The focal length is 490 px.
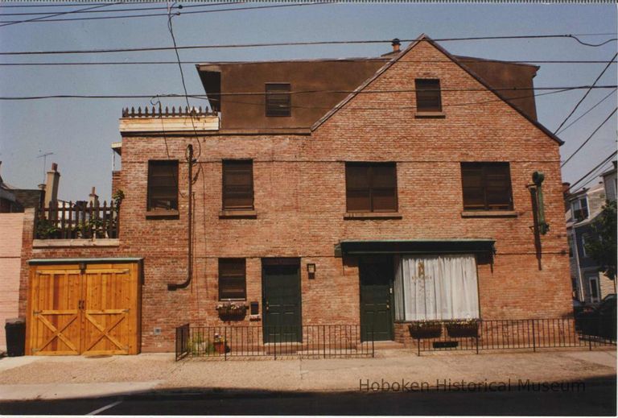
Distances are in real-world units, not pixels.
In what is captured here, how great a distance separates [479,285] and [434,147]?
486cm

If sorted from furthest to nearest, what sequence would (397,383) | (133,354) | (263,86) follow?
(263,86) → (133,354) → (397,383)

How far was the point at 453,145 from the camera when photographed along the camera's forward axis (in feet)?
55.1

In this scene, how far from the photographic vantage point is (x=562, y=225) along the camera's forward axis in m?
16.6

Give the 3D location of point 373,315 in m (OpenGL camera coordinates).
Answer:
(2.14, -3.50, -16.05)

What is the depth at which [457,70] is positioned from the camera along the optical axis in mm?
17062

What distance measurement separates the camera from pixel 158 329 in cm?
1548

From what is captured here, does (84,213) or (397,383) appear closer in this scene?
(397,383)

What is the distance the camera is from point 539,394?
32.5 ft

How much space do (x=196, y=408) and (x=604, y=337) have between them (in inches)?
547

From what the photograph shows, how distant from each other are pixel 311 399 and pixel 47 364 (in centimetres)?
840

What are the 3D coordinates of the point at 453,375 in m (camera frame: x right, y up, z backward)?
(3.37, -3.89, -11.36)

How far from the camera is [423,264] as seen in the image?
1599 centimetres

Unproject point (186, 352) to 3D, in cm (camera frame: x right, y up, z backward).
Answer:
(-376, -439, -1490)

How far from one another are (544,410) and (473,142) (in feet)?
33.6

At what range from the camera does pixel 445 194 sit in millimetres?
16562

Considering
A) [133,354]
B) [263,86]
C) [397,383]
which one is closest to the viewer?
[397,383]

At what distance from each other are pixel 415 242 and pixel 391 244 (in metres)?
0.79

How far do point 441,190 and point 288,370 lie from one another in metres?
8.17

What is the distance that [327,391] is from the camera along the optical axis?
10.2 meters

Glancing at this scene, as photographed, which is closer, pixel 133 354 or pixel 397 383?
pixel 397 383

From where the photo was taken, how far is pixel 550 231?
16547 millimetres

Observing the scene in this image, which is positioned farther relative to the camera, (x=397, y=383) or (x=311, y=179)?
(x=311, y=179)
